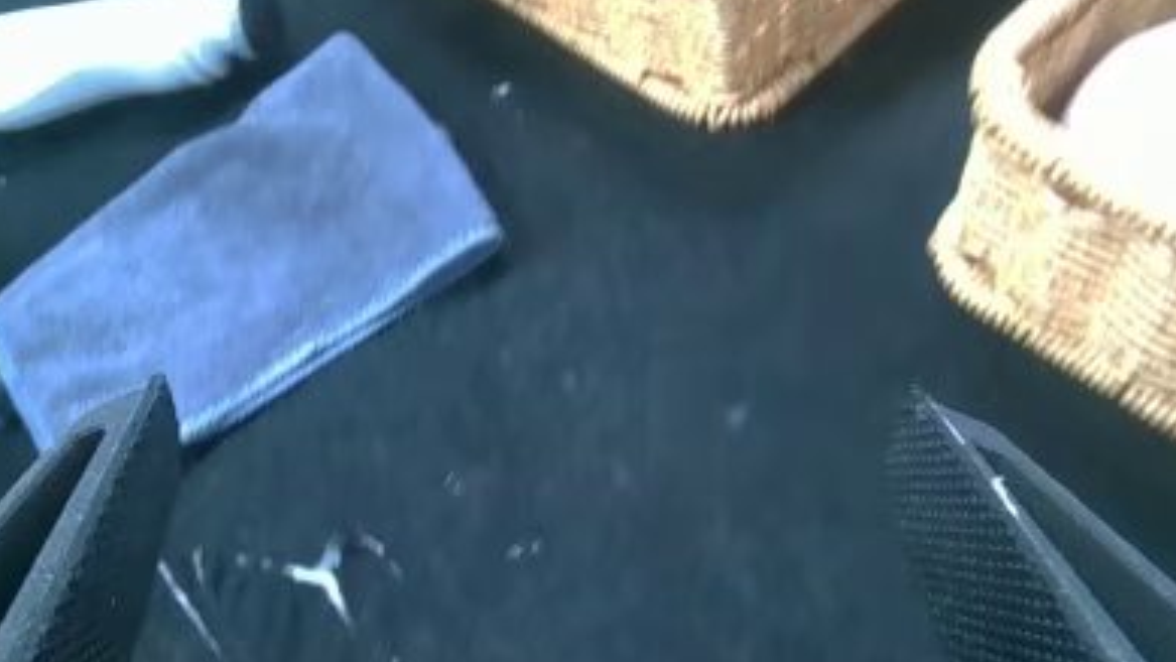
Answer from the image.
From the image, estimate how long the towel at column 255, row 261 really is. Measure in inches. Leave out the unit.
6.8

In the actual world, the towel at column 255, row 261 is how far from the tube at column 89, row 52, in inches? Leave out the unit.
5.5

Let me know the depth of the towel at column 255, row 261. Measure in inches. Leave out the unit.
13.2

